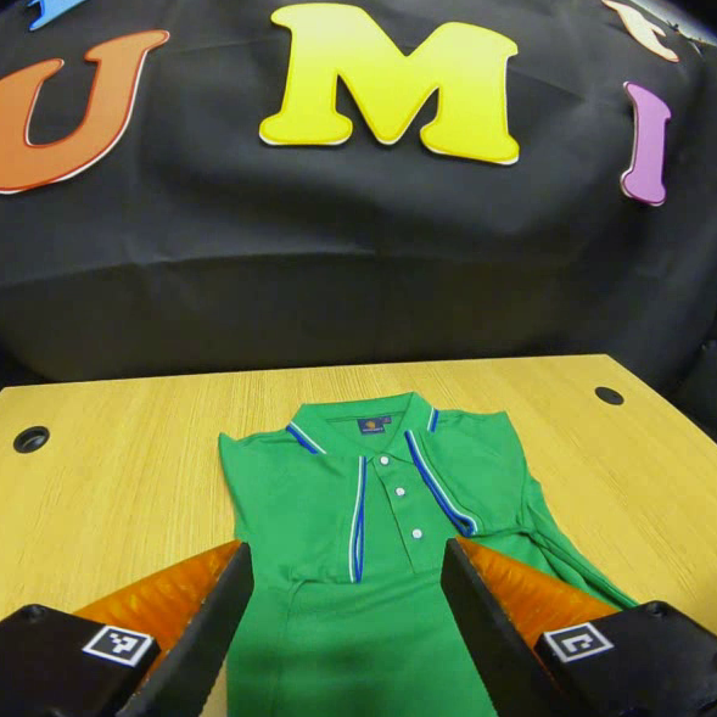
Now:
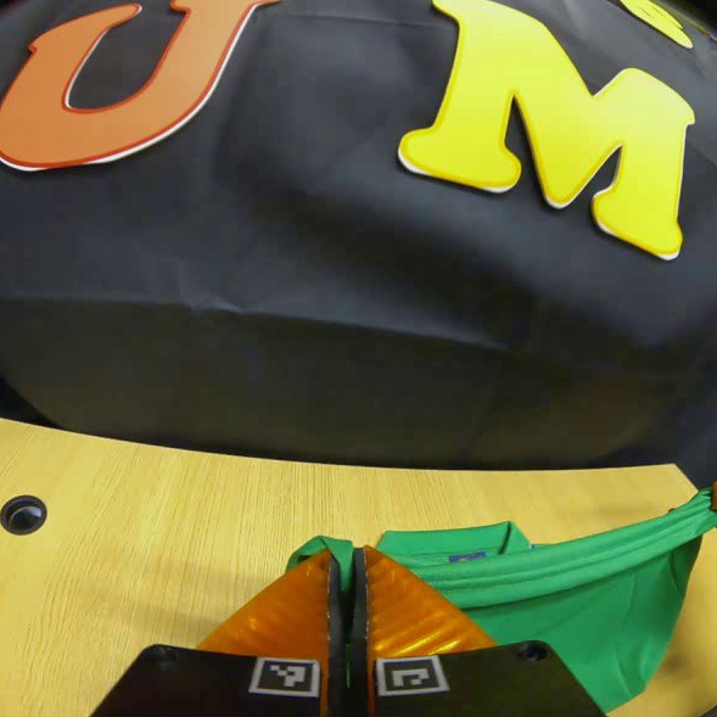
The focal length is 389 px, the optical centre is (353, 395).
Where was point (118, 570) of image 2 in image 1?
[103, 454]
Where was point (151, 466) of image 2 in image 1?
[127, 391]
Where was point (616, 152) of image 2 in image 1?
[435, 93]
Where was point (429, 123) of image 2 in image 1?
[277, 110]
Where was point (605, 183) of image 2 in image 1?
[429, 117]
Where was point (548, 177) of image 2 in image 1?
[376, 124]
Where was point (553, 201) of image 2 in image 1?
[384, 140]
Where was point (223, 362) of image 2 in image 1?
[168, 300]
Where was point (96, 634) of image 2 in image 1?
[83, 497]
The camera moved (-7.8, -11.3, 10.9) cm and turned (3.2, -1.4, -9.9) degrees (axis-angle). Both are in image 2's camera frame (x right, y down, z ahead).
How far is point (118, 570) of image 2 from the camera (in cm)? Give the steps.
Same point in image 1: (103, 454)
Lens distortion: too large to triangulate
Depth by eye ≈ 23.9 cm
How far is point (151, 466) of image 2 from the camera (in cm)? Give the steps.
Same point in image 1: (127, 391)
Lens distortion: too large to triangulate
Depth by eye ≈ 35.3 cm
